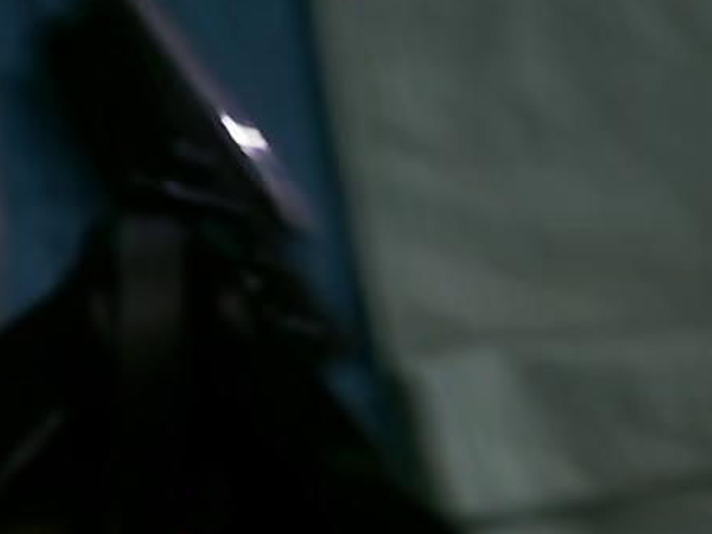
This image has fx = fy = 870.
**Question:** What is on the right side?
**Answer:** It looks like a piece of greyish-green cloth with soft folds.

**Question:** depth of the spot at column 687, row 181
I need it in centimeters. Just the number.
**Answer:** 28.6

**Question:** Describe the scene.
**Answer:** The photo is dim and blurry. A dark, shiny object that may be part of the gripper fills much of the left and bottom, with a bright glint near its upper edge. Behind it is a blue surface, and a pale greyish-green cloth covers most of the right side.

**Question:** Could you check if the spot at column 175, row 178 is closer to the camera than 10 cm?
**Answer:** no

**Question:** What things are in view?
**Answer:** Greyish-green cloth, blue surface, dark shiny object

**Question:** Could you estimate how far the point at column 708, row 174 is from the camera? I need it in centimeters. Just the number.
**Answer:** 28.6

